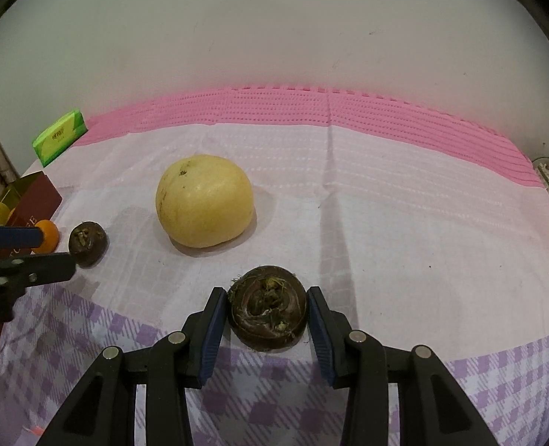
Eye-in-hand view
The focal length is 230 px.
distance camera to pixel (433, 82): 0.311 metres
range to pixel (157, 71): 0.420 metres
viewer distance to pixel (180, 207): 0.140 metres
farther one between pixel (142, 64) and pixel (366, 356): Pixel (142, 64)
